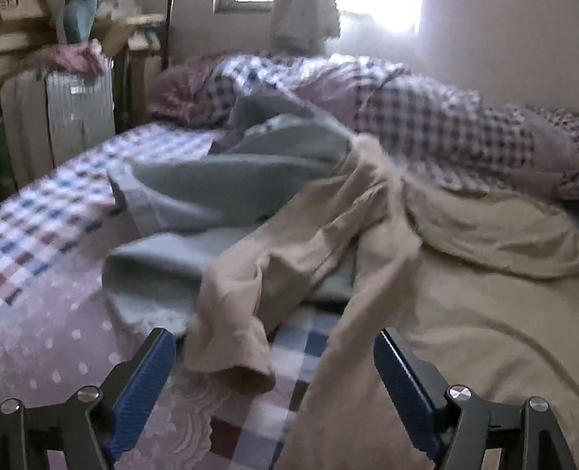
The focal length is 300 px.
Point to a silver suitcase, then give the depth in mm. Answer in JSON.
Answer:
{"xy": [71, 107], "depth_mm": 786}

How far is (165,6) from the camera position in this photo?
107.5 cm

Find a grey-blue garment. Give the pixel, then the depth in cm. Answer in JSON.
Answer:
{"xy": [218, 185], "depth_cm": 35.0}

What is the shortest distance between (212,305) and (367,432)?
0.447 feet

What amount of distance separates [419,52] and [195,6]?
108.2cm

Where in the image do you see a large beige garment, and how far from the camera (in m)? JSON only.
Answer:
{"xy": [473, 329], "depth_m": 0.250}

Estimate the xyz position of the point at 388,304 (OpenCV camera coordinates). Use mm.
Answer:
(84, 57, 240)

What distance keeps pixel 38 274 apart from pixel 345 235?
1.108ft

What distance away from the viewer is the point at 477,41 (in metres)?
0.963

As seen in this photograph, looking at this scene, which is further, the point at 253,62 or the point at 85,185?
the point at 253,62

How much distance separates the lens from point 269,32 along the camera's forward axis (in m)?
1.109

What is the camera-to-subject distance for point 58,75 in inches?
26.59

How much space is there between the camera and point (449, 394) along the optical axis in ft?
0.211

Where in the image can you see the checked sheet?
[7,304]

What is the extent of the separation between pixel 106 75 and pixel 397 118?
1.065 metres

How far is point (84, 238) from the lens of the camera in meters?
0.310

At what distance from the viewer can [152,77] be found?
3.622 feet

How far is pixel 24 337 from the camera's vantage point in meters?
0.177

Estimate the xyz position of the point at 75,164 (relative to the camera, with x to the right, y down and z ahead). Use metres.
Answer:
(-0.450, -0.158, 0.513)

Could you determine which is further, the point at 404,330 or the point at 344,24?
the point at 344,24

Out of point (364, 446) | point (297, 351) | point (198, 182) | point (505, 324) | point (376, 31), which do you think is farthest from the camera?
point (376, 31)

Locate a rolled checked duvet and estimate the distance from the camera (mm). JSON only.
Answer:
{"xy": [448, 122], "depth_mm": 762}
